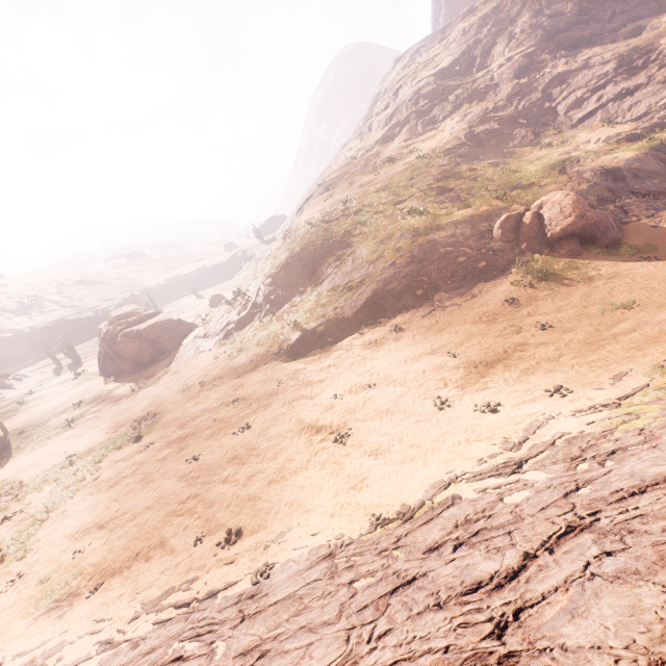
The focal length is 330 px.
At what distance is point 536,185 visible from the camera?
21.7m

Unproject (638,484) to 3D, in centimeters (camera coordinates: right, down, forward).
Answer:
(421, 209, 459)

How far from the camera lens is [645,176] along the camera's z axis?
19.5 meters

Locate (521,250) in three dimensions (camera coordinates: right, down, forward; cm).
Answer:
(1026, -450, 1809)

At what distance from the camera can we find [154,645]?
6.02 metres

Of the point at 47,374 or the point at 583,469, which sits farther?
the point at 47,374

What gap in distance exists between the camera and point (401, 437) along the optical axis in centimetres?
1055

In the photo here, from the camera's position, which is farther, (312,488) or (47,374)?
(47,374)

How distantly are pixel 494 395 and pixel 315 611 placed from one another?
8.31 meters

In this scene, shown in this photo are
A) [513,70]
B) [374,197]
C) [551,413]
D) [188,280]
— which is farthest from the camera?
[188,280]

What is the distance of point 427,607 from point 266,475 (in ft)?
27.5

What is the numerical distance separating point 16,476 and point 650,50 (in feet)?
178

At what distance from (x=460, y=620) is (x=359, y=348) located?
46.7 feet

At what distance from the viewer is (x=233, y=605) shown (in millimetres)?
6336

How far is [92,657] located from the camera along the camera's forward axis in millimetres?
6562

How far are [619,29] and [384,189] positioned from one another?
30742 millimetres

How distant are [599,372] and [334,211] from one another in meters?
21.4

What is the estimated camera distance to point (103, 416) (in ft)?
70.3

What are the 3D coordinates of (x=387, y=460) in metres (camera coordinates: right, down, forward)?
(1.60, 3.74, 9.76)

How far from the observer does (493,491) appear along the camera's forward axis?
6457mm

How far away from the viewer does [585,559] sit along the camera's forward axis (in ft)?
10.5

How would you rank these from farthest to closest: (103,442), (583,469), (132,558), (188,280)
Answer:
1. (188,280)
2. (103,442)
3. (132,558)
4. (583,469)
